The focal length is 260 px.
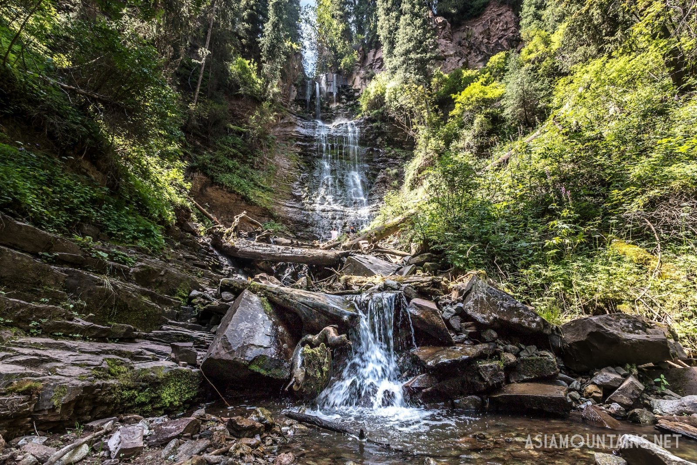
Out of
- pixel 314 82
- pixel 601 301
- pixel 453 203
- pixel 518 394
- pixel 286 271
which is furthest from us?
pixel 314 82

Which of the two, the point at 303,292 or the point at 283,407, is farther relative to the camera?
the point at 303,292

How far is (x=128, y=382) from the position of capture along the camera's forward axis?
2.88 meters

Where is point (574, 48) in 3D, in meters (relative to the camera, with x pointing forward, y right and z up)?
(11.91, 10.25, 8.32)

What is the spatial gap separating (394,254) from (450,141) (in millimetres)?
10496

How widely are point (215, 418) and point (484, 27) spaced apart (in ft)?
112

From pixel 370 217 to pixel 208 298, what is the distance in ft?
46.0

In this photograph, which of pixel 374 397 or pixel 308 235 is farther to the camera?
pixel 308 235

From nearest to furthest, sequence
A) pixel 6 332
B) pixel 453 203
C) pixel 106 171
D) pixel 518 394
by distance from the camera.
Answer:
pixel 6 332
pixel 518 394
pixel 106 171
pixel 453 203

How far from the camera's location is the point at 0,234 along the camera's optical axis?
3.31 meters

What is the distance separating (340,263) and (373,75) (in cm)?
2732

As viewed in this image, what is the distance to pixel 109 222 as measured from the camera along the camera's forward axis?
16.7 feet

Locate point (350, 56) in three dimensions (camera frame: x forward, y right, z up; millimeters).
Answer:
(31594, 288, 21168)

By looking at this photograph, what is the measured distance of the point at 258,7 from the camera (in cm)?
2444

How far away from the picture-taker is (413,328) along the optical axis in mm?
4996

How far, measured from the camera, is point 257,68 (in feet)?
78.5

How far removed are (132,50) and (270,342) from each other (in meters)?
6.43

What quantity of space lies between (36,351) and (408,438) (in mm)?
4070

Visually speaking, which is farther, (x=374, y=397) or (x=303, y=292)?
(x=303, y=292)

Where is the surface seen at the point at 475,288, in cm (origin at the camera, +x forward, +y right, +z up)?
(501, 242, -106)

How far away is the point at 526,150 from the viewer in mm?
8445

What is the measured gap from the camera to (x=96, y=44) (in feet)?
16.5

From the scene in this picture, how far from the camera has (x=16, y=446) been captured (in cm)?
197
